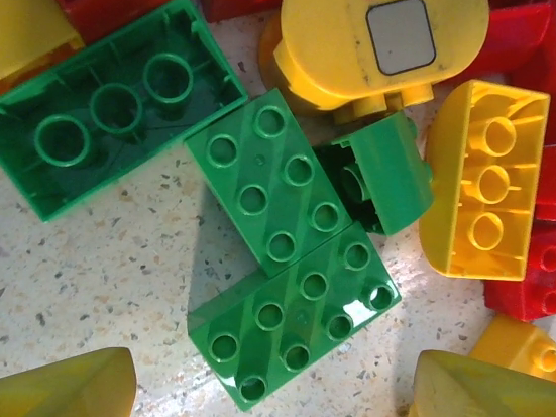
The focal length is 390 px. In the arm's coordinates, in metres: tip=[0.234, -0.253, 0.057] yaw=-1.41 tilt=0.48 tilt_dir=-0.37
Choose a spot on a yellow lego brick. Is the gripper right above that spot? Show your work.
Yellow lego brick: pixel (486, 131)
Where the gripper would land: (252, 334)
Gap right in the image: about 0.081 m
Gap up in the image: about 0.064 m
Image right, in the arm's axes = (cos(yaw), sin(yaw)) = (cos(-1.41), sin(-1.41)) = (0.160, -0.987)
Image up, in the arm's axes = (-sin(yaw), cos(yaw)) = (0.987, 0.160)
Move = gap right * image right + gap up * image up = 0.081 * (0.160, -0.987) + 0.064 * (0.987, 0.160) = (0.076, -0.070) m
Target = tip + move = (0.234, -0.253) + (0.076, -0.070) = (0.310, -0.323) m
Distance to move = sqrt(0.076^2 + (-0.070)^2) = 0.103 m
Lined up (within 0.02 m)? 0.103 >= 0.02, so no
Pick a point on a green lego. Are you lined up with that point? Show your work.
Green lego: pixel (141, 90)
Where the gripper would land: (252, 334)
Gap right in the image: about -0.031 m
Gap up in the image: about 0.072 m
Image right, in the arm's axes = (cos(yaw), sin(yaw)) = (cos(-1.41), sin(-1.41)) = (0.160, -0.987)
Image up, in the arm's axes = (-sin(yaw), cos(yaw)) = (0.987, 0.160)
Move = gap right * image right + gap up * image up = -0.031 * (0.160, -0.987) + 0.072 * (0.987, 0.160) = (0.066, 0.042) m
Target = tip + move = (0.234, -0.253) + (0.066, 0.042) = (0.300, -0.211) m
Distance to move = sqrt(0.066^2 + 0.042^2) = 0.078 m
Lined up (within 0.02 m)? 0.078 >= 0.02, so no
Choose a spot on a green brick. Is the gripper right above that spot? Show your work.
Green brick: pixel (255, 159)
Where the gripper would land: (252, 334)
Gap right in the image: about 0.001 m
Gap up in the image: about 0.052 m
Image right, in the arm's axes = (cos(yaw), sin(yaw)) = (cos(-1.41), sin(-1.41)) = (0.160, -0.987)
Image up, in the arm's axes = (-sin(yaw), cos(yaw)) = (0.987, 0.160)
Move = gap right * image right + gap up * image up = 0.001 * (0.160, -0.987) + 0.052 * (0.987, 0.160) = (0.051, 0.007) m
Target = tip + move = (0.234, -0.253) + (0.051, 0.007) = (0.285, -0.246) m
Distance to move = sqrt(0.051^2 + 0.007^2) = 0.051 m
Lined up (within 0.02 m)? 0.051 >= 0.02, so no
